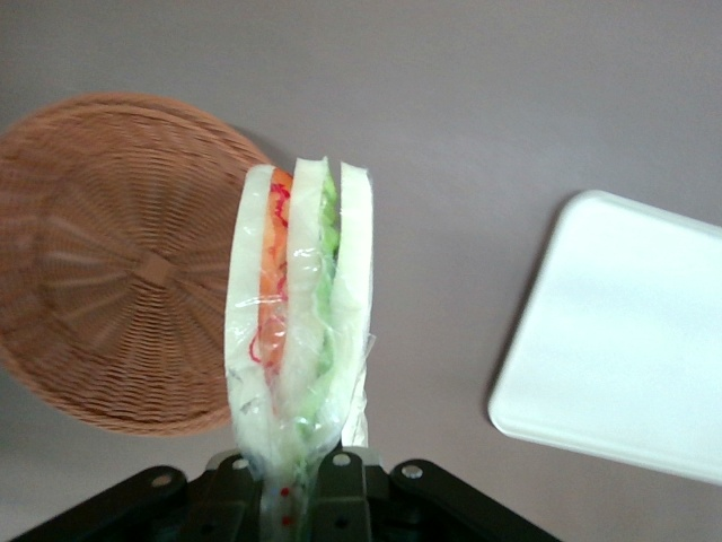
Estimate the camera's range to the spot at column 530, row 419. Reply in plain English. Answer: The distance from the camera to the spot at column 530, row 419 is 0.473 m.
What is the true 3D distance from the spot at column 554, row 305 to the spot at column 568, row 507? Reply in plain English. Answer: The distance from the spot at column 554, row 305 to the spot at column 568, row 507 is 0.250 m.
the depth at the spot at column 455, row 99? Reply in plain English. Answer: In this image, the depth of the spot at column 455, row 99 is roughly 0.397 m.
